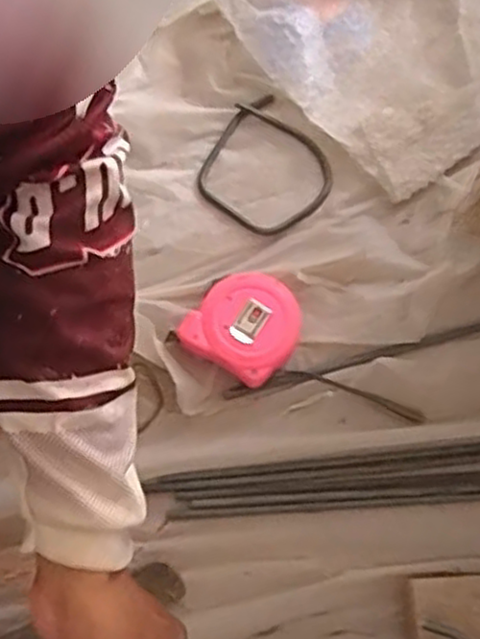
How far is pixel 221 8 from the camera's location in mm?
669

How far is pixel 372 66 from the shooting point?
0.69 m

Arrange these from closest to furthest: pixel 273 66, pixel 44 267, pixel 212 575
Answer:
pixel 44 267
pixel 212 575
pixel 273 66

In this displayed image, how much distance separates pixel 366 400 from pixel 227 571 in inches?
7.10

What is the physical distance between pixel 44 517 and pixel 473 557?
0.36 metres

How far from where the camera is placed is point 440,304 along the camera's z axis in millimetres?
624

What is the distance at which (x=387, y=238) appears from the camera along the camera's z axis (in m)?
0.65

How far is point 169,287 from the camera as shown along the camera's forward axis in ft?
2.05

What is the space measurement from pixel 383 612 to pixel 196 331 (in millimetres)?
268

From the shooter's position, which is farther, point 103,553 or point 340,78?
point 340,78

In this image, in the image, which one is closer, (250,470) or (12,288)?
(12,288)

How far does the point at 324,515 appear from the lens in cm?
58.1

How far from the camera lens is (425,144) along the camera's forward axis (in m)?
0.66

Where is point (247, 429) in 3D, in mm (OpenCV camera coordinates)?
(6, 93, 597)

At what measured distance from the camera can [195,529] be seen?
577 millimetres

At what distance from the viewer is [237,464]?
590mm

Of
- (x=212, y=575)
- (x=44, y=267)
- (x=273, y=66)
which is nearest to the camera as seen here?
(x=44, y=267)

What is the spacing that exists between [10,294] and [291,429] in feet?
0.95

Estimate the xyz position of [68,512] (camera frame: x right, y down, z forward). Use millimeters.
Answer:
(-92, 105, 382)

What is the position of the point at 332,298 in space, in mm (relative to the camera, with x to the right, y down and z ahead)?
(80, -17, 627)

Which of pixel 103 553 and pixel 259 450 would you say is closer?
pixel 103 553

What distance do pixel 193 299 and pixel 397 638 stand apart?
0.32 meters

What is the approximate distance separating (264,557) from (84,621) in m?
0.22
